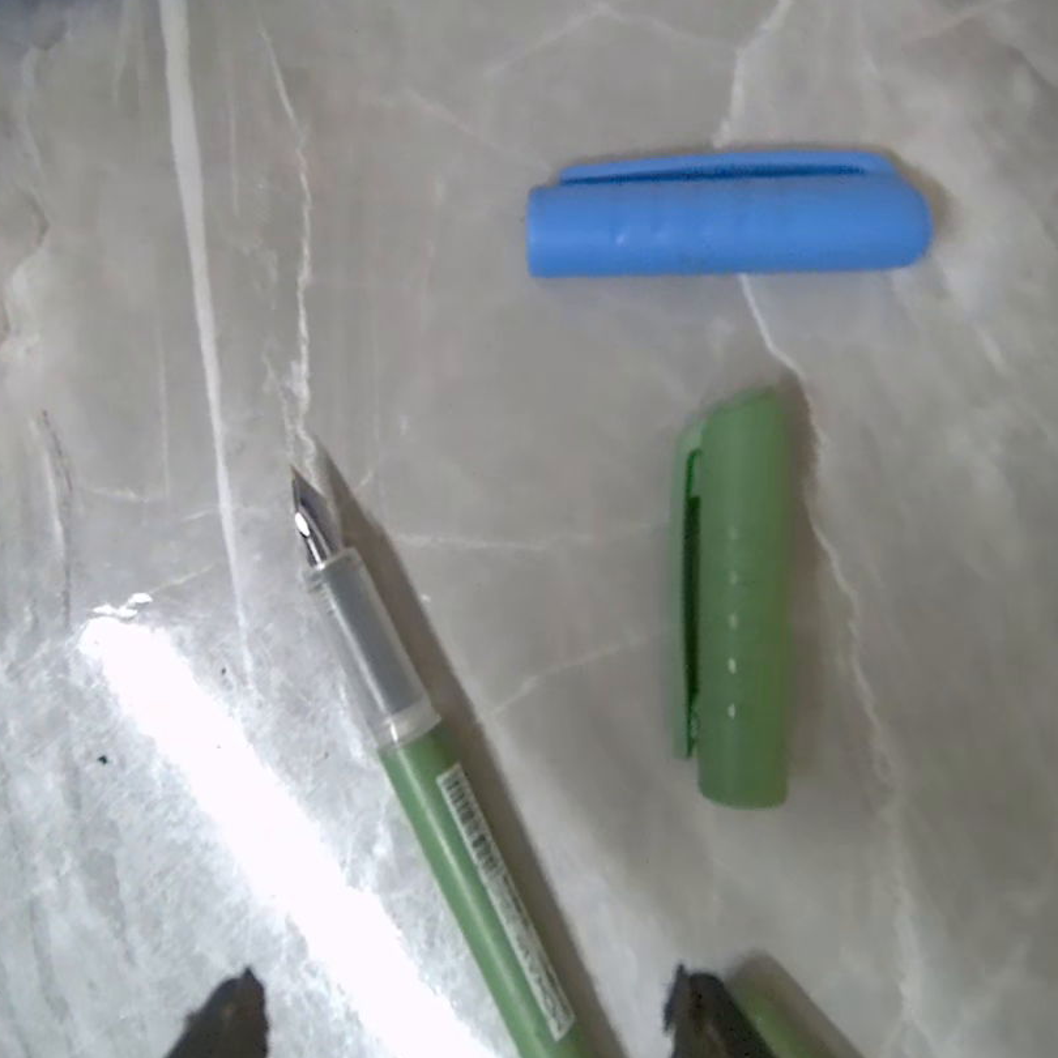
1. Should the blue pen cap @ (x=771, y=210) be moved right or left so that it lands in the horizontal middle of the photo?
Left.
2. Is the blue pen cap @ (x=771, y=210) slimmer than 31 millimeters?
Yes.
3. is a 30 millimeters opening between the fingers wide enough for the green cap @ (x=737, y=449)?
Yes.
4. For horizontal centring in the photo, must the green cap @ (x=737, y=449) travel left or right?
Left.
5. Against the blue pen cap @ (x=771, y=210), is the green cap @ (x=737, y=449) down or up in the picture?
Down.
